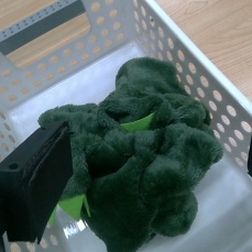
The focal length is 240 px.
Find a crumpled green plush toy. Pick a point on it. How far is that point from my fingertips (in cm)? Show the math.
Where the fingertips would meet: pixel (156, 135), depth ≈ 11.4 cm
Crumpled green plush toy: pixel (144, 157), depth ≈ 13.2 cm
Forward = object depth - fingertip depth = 13.2 - 11.4 = 1.8 cm
Right of the fingertips ≈ -0.5 cm
Down from the fingertips ≈ 1.3 cm
Total distance = √(forward² + right² + down²) = √(1.8² + (-0.5)² + 1.3²) = 2.3 cm
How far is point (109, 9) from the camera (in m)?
0.217
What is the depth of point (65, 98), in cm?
24.6
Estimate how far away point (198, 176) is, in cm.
13.1
